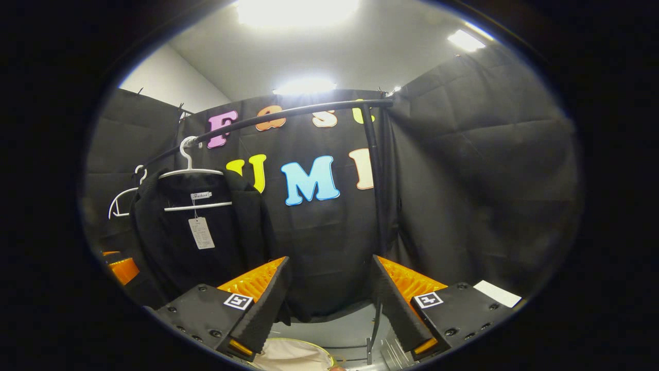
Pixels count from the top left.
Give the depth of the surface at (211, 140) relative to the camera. 98.8 cm
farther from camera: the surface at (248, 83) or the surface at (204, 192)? the surface at (248, 83)
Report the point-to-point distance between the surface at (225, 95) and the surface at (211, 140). 231.8 cm
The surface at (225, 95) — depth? 220.1 cm
